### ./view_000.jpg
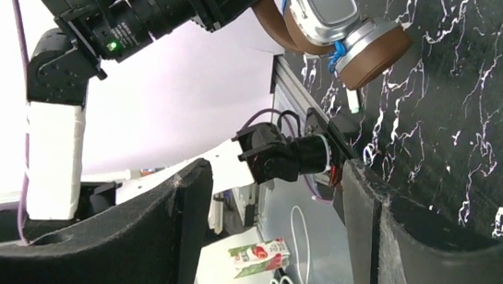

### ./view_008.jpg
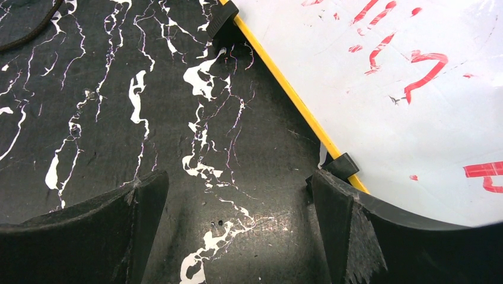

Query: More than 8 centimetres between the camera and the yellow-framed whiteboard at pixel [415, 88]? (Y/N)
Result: Y
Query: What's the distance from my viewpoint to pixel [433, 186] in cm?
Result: 13
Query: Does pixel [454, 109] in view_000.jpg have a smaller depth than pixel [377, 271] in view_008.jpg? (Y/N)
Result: N
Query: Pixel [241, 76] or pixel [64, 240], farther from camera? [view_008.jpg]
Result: pixel [241, 76]
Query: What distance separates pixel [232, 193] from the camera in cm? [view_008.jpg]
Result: 18
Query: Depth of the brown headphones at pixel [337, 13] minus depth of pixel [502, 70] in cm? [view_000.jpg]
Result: 6
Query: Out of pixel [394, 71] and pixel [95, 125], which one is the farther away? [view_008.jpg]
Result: pixel [95, 125]
